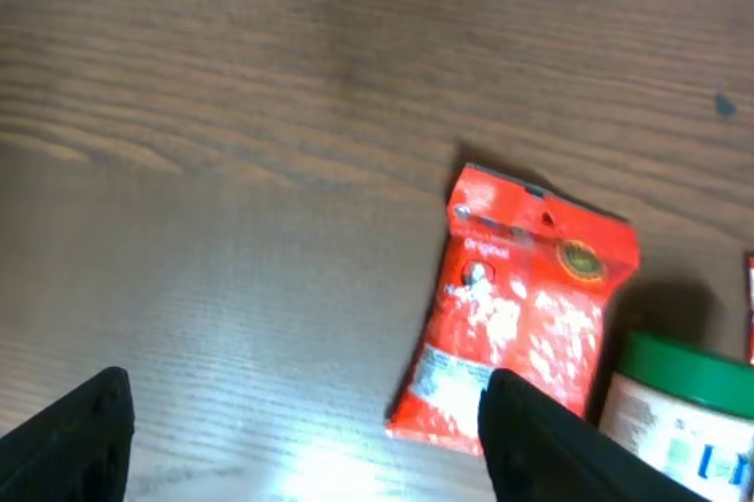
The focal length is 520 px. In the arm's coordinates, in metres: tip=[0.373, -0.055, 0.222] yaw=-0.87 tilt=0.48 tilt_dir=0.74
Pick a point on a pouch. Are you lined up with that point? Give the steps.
Pouch: pixel (523, 309)
Where the gripper would land: (305, 274)
Gap right in the picture ≈ 0.122 m
Gap up in the picture ≈ -0.014 m
Picture right, in the arm's axes = (cos(yaw), sin(yaw)) = (cos(-0.87), sin(-0.87)) = (0.645, -0.764)
Picture up, in the arm's axes = (-sin(yaw), cos(yaw)) = (0.764, 0.645)
Move = gap right * picture right + gap up * picture up = 0.122 * (0.645, -0.764) + (-0.014) * (0.764, 0.645) = (0.068, -0.102) m
New position = tip + move = (0.373, -0.055) + (0.068, -0.102) = (0.441, -0.157) m
Length of the move = sqrt(0.068^2 + (-0.102)^2) = 0.123 m
Lined up (within 0.02 m)? 0.123 >= 0.02, so no
